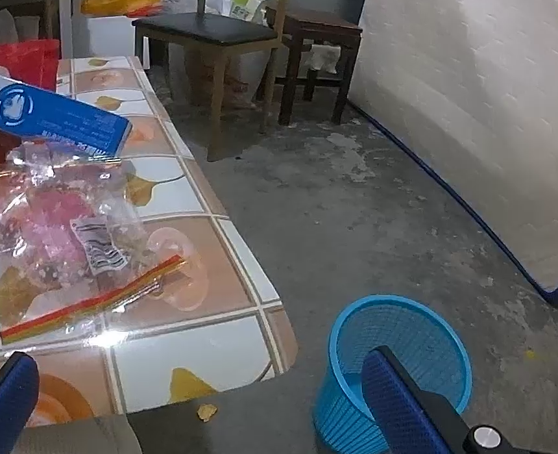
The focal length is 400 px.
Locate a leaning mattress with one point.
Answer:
(527, 43)

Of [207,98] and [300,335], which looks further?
[207,98]

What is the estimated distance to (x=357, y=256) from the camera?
1082mm

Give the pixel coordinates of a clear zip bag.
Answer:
(72, 238)

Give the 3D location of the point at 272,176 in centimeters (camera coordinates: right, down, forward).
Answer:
(-1.8, -16.5, 130.8)

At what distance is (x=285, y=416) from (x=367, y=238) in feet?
1.992

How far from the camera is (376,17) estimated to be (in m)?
1.687

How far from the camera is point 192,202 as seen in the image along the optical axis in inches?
12.90

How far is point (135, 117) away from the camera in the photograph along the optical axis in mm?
428

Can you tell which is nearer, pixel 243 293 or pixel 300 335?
pixel 243 293

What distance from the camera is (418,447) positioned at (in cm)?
7.8

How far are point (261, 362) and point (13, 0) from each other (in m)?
2.028

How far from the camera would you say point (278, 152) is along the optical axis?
1.432m

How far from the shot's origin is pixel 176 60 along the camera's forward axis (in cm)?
151.8

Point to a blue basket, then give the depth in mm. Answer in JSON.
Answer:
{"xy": [438, 354], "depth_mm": 619}

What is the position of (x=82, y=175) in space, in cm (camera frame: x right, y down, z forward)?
(-14.4, -4.0, 27.0)

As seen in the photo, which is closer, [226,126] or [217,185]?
[217,185]

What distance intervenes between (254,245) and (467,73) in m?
1.029

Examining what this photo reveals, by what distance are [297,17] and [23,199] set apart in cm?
138.8

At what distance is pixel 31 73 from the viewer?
30.4cm
